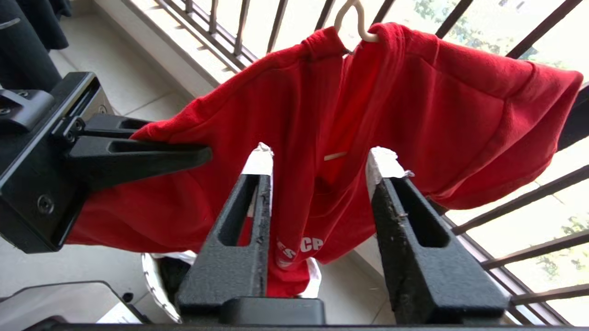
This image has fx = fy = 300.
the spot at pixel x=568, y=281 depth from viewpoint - 70.8 cm
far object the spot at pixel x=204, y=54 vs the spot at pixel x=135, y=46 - The spot at pixel x=135, y=46
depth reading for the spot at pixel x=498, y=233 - 76.4 cm
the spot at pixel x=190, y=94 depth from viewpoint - 115.0 cm
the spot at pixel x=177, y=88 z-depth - 119.3 cm
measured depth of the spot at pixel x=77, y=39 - 122.3 cm
